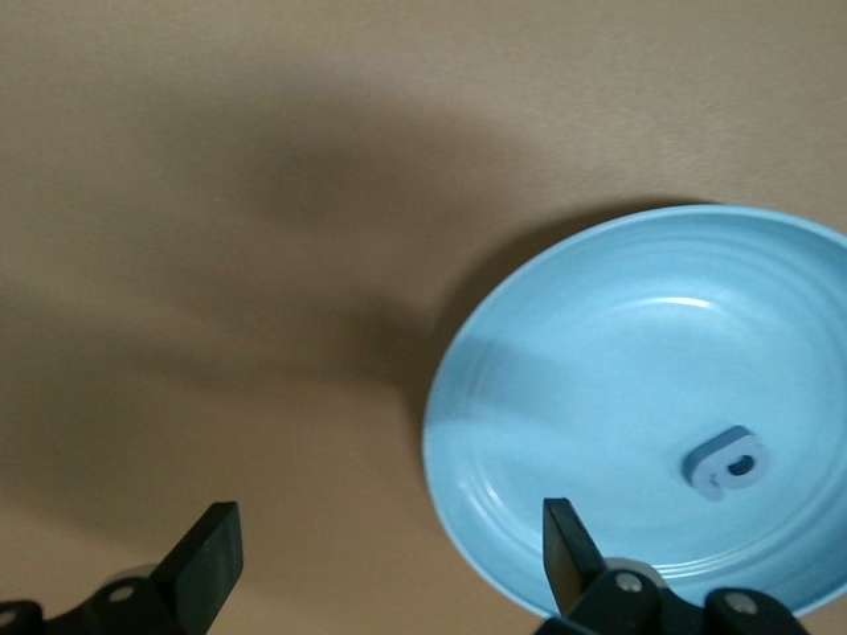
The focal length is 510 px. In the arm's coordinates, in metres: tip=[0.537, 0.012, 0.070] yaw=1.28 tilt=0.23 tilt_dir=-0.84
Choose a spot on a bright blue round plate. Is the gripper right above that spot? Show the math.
Bright blue round plate: at (582, 396)
Going straight down, the gripper lands at: (420, 401)
Gap right in the picture ≈ 0.070 m
Gap up in the picture ≈ 0.010 m
Picture right, in the arm's axes = (cos(yaw), sin(yaw)) = (cos(1.28), sin(1.28)) = (0.287, 0.958)
Picture up, in the arm's axes = (-sin(yaw), cos(yaw)) = (-0.958, 0.287)
Move = gap right × picture right + gap up × picture up = 0.070 × (0.287, 0.958) + 0.010 × (-0.958, 0.287) = (0.011, 0.070) m
Target = tip + move = (0.537, 0.012) + (0.011, 0.070) = (0.548, 0.082) m
Length of the move = √(0.011² + 0.070²) = 0.071 m
Lined up (within 0.02 m)? 0.071 ≥ 0.02, so no
